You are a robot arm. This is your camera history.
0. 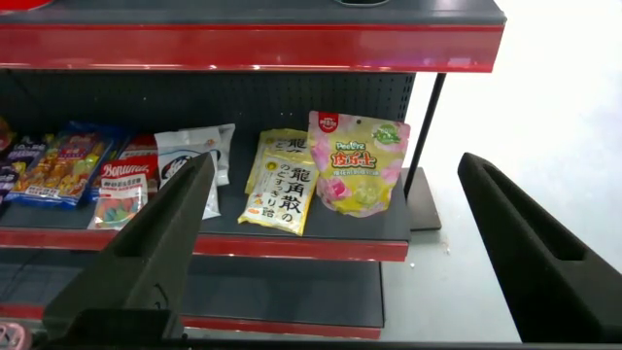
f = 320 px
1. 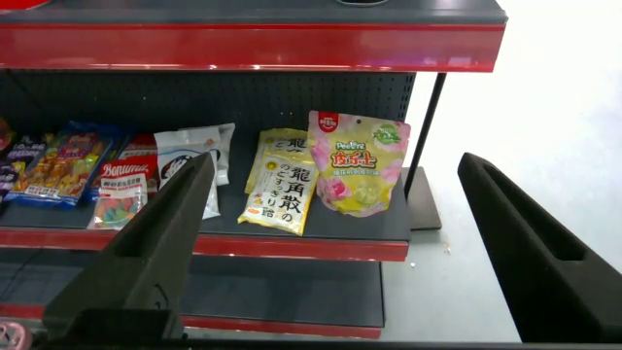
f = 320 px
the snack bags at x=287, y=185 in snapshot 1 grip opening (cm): 12.0
